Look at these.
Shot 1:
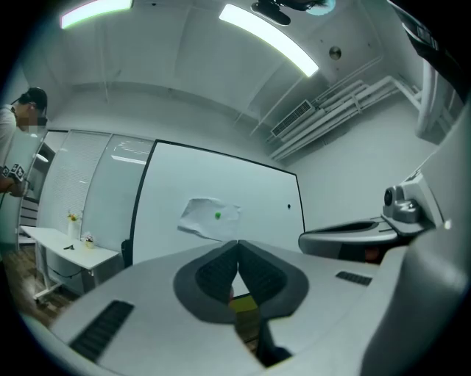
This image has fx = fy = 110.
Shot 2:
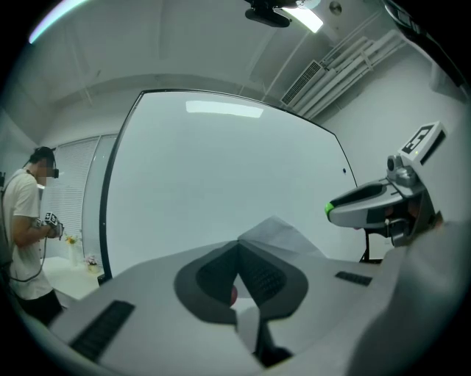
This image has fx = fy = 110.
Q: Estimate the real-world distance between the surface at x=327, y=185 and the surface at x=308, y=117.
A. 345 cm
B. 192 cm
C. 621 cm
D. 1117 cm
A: B.
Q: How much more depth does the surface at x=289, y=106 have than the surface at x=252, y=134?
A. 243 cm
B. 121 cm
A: B.
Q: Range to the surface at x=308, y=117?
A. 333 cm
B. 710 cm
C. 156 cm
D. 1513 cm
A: C.
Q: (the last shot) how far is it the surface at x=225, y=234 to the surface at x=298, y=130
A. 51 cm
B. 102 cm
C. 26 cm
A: A.
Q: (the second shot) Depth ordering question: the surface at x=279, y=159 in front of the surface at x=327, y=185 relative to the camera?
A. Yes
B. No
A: A.
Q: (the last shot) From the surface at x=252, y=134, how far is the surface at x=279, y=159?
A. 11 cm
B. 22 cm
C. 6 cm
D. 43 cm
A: A.
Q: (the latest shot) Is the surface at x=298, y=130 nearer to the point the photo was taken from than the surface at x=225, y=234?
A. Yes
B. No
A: B.
